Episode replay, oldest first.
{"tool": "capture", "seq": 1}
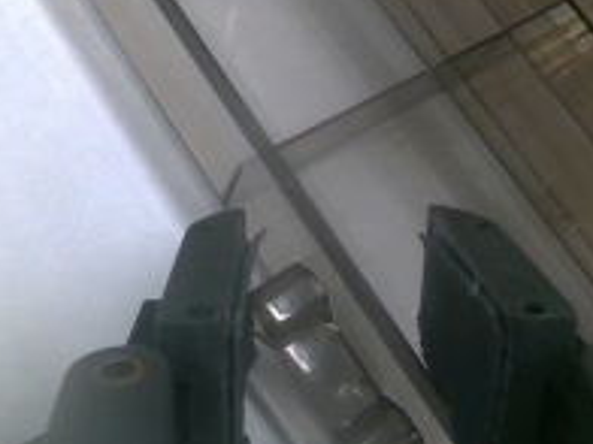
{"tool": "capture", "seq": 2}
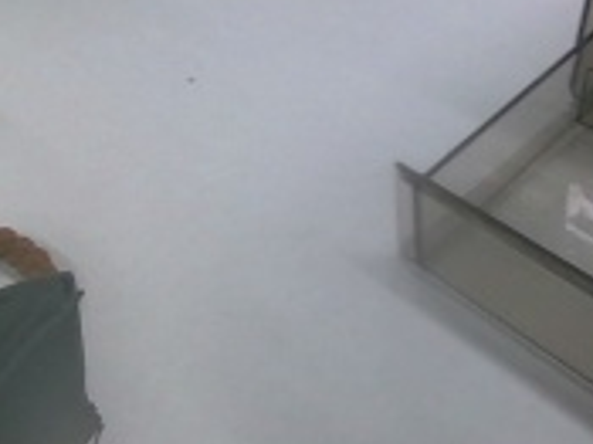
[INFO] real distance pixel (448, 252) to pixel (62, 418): 0.10 m.
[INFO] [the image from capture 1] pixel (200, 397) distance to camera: 0.07 m.
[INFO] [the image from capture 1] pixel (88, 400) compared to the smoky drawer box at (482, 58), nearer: Pixel (88, 400).
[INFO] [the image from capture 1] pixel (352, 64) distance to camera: 0.15 m.
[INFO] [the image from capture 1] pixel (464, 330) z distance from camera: 0.08 m.
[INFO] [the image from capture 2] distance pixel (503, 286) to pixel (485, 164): 0.05 m.
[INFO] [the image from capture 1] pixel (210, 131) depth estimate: 0.13 m.
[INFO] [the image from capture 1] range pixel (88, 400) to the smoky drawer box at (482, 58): 0.12 m.
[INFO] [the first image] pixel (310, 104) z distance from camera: 0.14 m.
